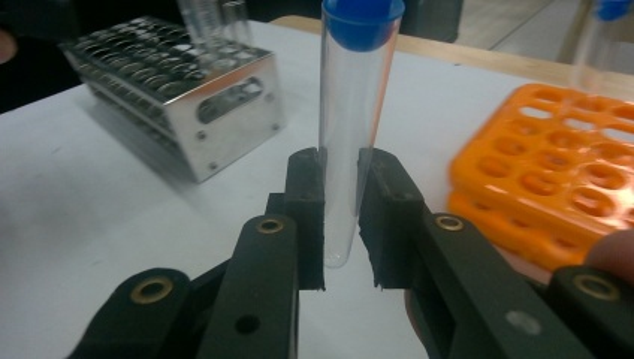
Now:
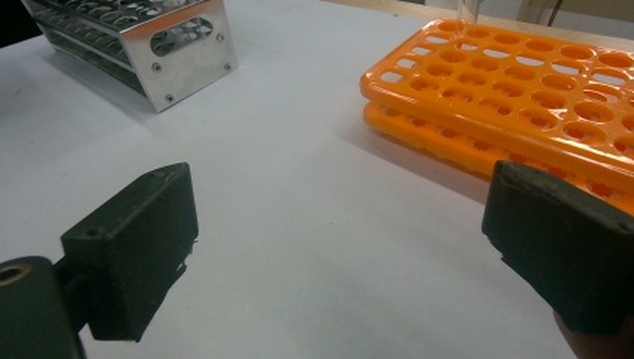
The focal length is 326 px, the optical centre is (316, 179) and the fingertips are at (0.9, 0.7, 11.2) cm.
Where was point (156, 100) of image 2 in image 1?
[198, 171]
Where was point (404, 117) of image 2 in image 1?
[501, 214]
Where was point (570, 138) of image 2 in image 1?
out of view
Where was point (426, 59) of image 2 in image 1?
[531, 142]
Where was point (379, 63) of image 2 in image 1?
[468, 146]
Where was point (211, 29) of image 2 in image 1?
[261, 88]
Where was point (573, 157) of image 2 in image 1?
out of view
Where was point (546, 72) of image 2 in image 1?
out of view
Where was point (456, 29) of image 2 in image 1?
[560, 99]
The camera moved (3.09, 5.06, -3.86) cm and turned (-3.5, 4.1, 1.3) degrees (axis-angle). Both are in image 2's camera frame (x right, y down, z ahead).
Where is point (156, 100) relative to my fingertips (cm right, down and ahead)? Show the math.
Match in image 1: (198, 171)
Lens distortion: small
Corrected for the turn = (198, 171) rotated by (3.5, -4.1, -1.3) degrees = (170, 154)
Disparity in y = 154 − 100 = 54 px
Pixels from centre = 154 − 179 = -25 px
Depth = (focal length × move down − pixels from centre × move ahead) / disparity = (326 × 5.06 − (-25) × (-3.86)) / 54 = (1649.56 − 96.5) / 54 = 1553.06 / 54 = 28.8 cm
Right of the camera = (x − centre x) × depth / focal length = (156 − 316) × 28.8 / 326 = -14.1 cm
Down from the camera = (y − centre y) × depth / focal length = (100 − 179) × 28.8 / 326 = -7.0 cm
From the fingertips = (right, down, depth) − fingertips = (-14.1, -7.0, 28.8) − (0.9, 0.7, 11.2) = (-15.0, -7.7, 17.6) cm
If I closed now, would that point be between the fingertips? no
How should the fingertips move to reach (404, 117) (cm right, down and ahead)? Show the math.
Match in image 1: (501, 214)
Lens distortion: small
Corrected for the turn = (501, 214) rotated by (3.5, -4.1, -1.3) degrees = (471, 189)
Disparity in y = 189 − 117 = 72 px
Pixels from centre = 189 − 179 = 10 px
Depth = (focal length × move down − pixels from centre × move ahead) / disparity = (326 × 5.06 − 10 × (-3.86)) / 72 = (1649.56 − (-38.6)) / 72 = 1688.16 / 72 = 23.4 cm
Right of the camera = (x − centre x) × depth / focal length = (404 − 316) × 23.4 / 326 = 6.3 cm
Down from the camera = (y − centre y) × depth / focal length = (117 − 179) × 23.4 / 326 = -4.5 cm
From the fingertips = (right, down, depth) − fingertips = (6.3, -4.5, 23.4) − (0.9, 0.7, 11.2) = (5.4, -5.2, 12.2) cm
If I closed now, would that point be between the fingertips? no
